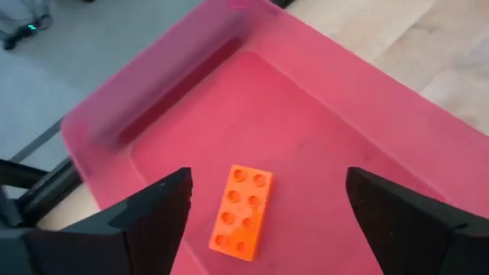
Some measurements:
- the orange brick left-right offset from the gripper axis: 0.014 meters left
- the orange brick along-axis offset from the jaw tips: 0.055 meters
